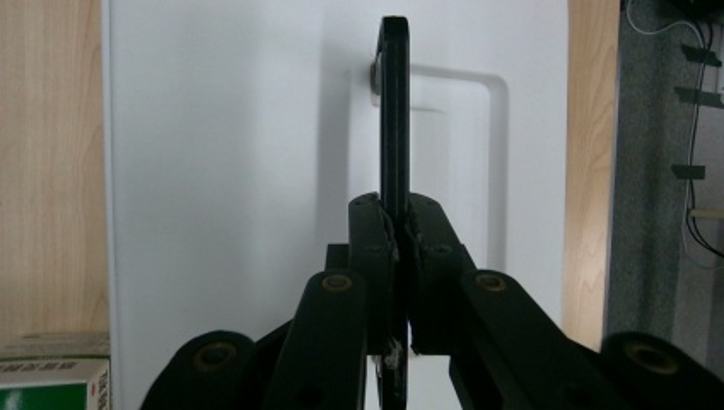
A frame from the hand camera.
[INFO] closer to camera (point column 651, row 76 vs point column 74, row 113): Point column 74, row 113.
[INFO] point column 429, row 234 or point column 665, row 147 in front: Point column 429, row 234.
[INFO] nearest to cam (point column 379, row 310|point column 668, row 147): Point column 379, row 310.
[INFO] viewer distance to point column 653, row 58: 112.0 centimeters.
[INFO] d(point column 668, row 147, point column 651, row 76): 22.9 centimeters.
